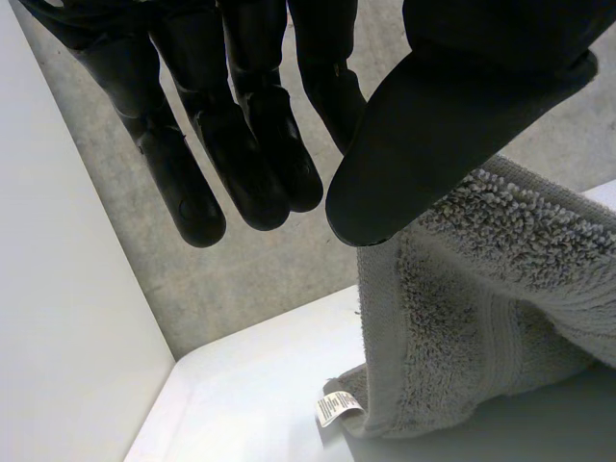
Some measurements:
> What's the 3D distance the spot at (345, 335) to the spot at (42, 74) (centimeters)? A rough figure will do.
Around 66 centimeters
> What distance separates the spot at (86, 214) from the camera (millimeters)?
Around 599 millimeters
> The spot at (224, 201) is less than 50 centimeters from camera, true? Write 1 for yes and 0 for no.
0
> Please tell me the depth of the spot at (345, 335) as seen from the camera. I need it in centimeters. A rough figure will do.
Around 55 centimeters
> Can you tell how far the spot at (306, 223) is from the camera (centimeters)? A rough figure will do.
Around 71 centimeters
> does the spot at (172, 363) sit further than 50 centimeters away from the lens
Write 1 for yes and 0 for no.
1
